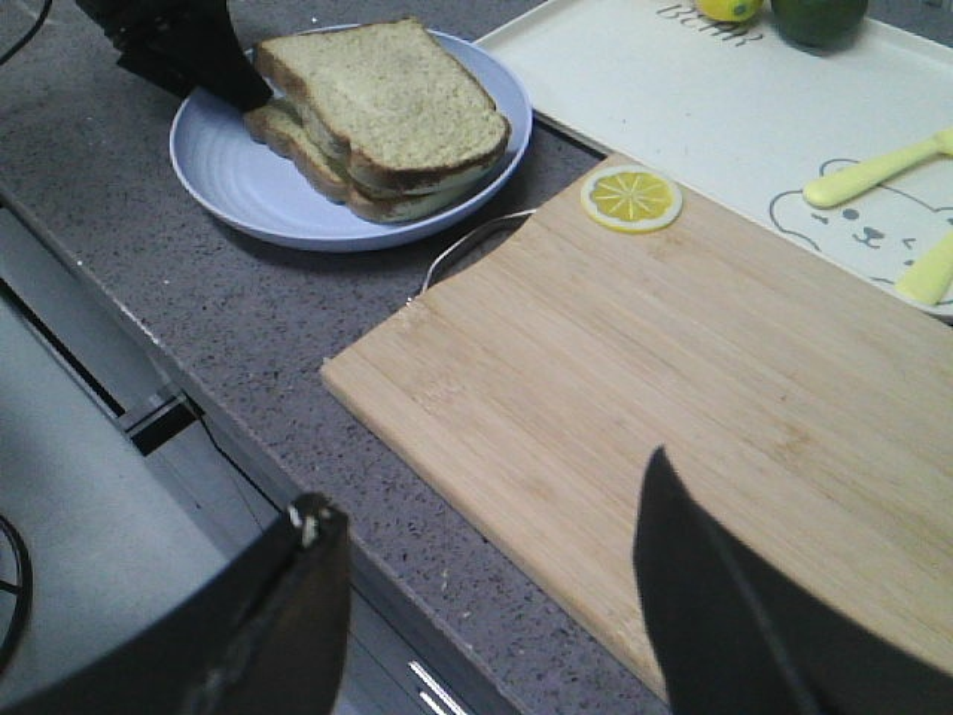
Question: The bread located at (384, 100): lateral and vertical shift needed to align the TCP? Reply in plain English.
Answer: About 2.2 inches left and 2.0 inches up.

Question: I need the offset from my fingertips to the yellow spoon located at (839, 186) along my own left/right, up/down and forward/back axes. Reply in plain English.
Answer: 8.5 inches right, 0.0 inches up and 14.0 inches forward in the gripper frame.

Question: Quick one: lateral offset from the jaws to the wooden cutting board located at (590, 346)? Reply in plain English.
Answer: Just about 2.1 inches right.

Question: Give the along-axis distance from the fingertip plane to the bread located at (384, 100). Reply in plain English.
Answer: Close to 13.8 inches.

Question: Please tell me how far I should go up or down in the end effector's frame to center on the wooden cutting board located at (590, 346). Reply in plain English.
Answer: In the end effector's frame, the vertical correction needed to align with the wooden cutting board located at (590, 346) is 2.3 inches down.

